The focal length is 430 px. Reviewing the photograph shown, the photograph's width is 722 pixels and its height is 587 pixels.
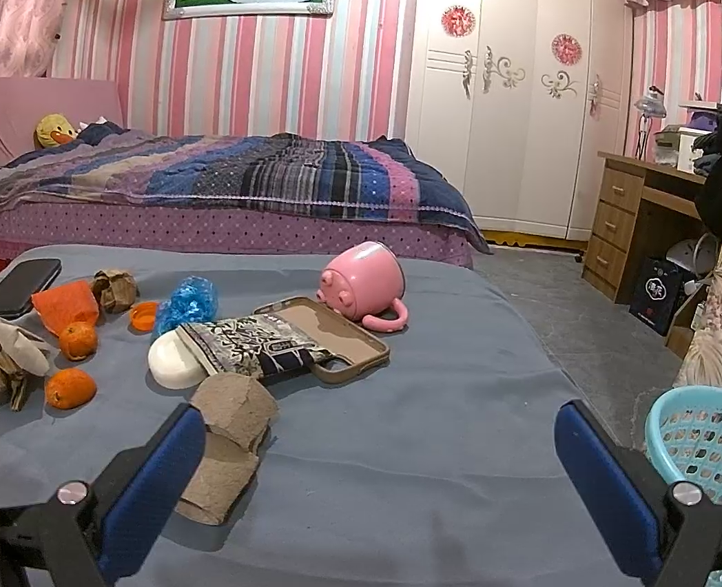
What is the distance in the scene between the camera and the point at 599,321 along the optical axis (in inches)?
67.55

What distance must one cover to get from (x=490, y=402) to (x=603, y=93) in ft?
9.542

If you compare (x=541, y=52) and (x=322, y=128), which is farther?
(x=322, y=128)

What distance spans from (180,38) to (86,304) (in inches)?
126.05

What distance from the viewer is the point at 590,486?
3.25 inches

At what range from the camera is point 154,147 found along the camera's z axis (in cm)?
216.7

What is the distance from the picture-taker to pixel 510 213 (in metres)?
2.657

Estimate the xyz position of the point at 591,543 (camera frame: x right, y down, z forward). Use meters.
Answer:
(0.140, 0.156, 0.200)

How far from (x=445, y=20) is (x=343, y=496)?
2678 mm

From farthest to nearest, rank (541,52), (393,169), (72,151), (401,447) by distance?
(541,52) > (72,151) > (393,169) > (401,447)

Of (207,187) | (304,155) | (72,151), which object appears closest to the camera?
(207,187)

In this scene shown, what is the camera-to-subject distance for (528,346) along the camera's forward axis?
422 mm

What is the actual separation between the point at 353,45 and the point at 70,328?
3049 millimetres

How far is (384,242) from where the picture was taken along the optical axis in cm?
124.5

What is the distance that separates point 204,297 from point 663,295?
6.431 feet

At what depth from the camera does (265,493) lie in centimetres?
23.8

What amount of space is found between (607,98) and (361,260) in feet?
9.359

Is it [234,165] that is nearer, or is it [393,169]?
[234,165]

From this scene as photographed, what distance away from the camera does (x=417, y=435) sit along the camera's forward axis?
0.977 ft

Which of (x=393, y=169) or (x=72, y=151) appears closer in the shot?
(x=393, y=169)

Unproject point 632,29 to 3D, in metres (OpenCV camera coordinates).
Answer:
(1.924, -1.874, 2.130)

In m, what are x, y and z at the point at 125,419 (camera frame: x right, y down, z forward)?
(-0.182, 0.098, 0.281)

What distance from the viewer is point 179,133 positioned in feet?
9.665
